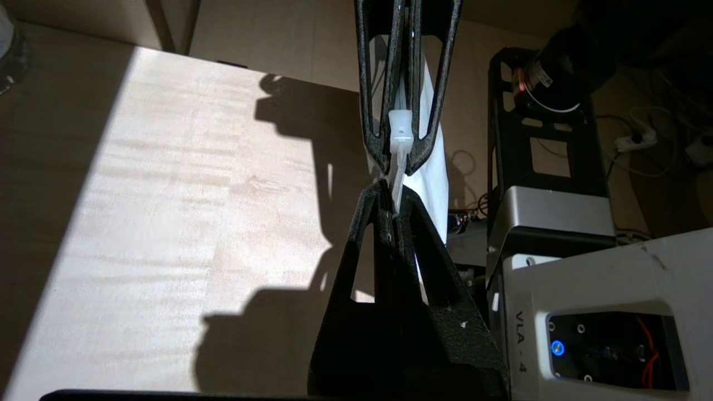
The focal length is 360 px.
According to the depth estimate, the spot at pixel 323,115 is 10.1 inches from the camera.
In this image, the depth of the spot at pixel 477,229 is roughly 21.0 inches.
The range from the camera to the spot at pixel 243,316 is 8.0 inches.
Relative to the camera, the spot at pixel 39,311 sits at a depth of 7.2 inches.
